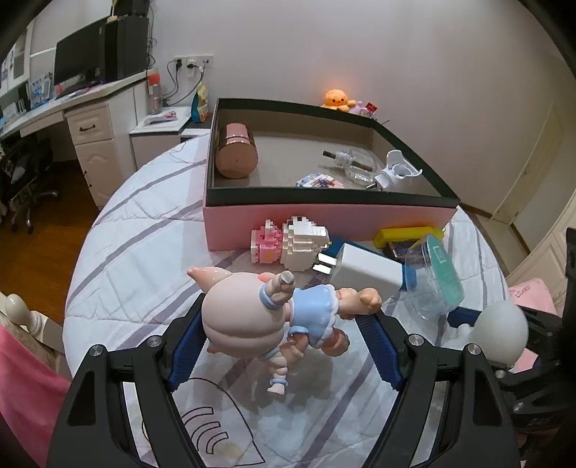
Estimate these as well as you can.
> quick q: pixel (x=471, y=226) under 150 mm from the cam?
No.
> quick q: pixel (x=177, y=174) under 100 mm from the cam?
No.
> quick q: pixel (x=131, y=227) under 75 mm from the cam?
No.
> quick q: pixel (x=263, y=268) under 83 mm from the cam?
No.
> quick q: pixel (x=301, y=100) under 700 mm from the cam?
No.
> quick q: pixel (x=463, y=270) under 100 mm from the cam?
No.
